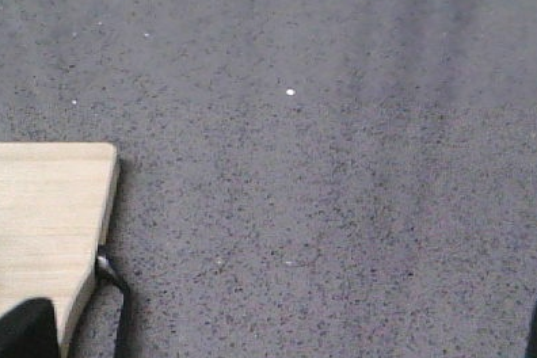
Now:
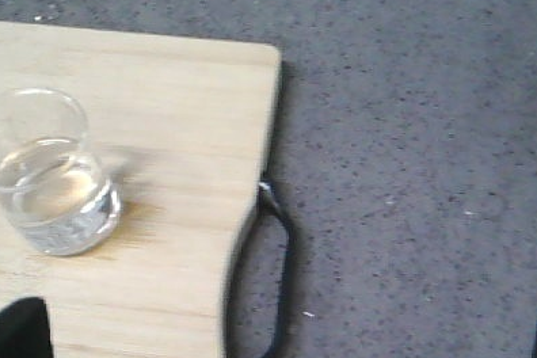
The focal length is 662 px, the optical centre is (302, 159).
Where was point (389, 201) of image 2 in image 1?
[219, 260]
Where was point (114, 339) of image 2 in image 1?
out of view
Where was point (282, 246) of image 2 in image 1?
[120, 309]
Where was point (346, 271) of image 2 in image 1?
[180, 323]
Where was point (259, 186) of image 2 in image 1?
[96, 258]
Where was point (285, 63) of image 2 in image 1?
[122, 159]
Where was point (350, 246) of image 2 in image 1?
[184, 301]
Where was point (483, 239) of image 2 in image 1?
[301, 282]
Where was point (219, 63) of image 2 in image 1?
[58, 160]
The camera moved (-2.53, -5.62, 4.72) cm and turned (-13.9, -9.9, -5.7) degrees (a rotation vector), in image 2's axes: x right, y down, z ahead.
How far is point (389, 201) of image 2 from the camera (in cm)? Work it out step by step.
Same point in image 1: (219, 260)
Lens distortion: small
Without the rotation = (219, 260) rotated by (13.9, 9.9, 5.7) degrees = (333, 95)
Parallax in y = 95 − 201 = -106 px
Pixels from centre = 95 − 159 = -64 px
Depth = (focal length × move down − pixels from centre × move ahead) ÷ parallax = (662 × (-5.62) − (-64) × 4.72) ÷ (-106) = (-3720.44 − (-302.08)) ÷ (-106) = -3418.36 ÷ (-106) = 32.2 cm
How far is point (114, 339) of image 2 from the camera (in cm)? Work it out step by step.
Same point in image 1: out of view, so can't triangulate
Estimated depth ≈ 27.0 cm
